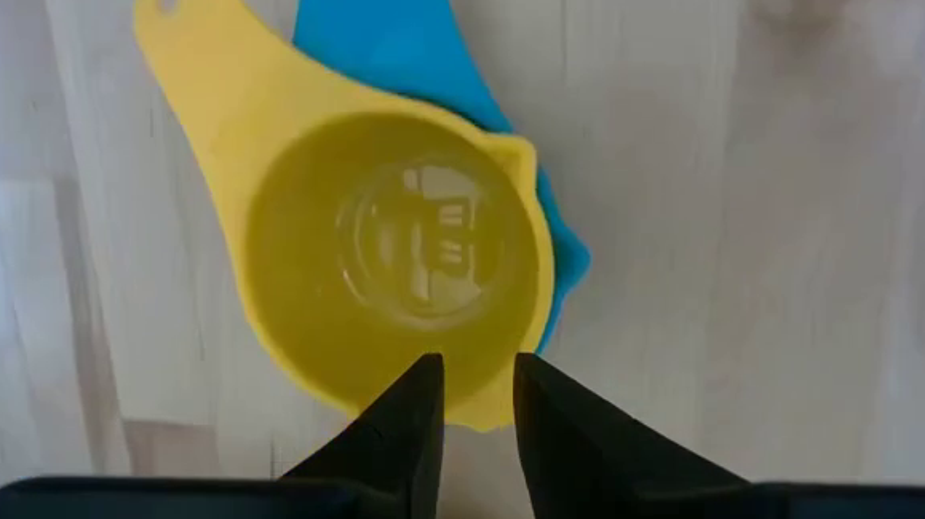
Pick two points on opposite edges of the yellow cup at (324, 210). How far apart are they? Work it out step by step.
True size ≈ 7.1 cm
Edge pixels: (260, 337), (384, 93)
Size in pixels = √((384 − 260)² + (337 − 93)²) = 274 px
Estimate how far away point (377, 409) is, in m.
0.08
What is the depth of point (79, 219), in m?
0.21
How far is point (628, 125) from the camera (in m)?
0.16
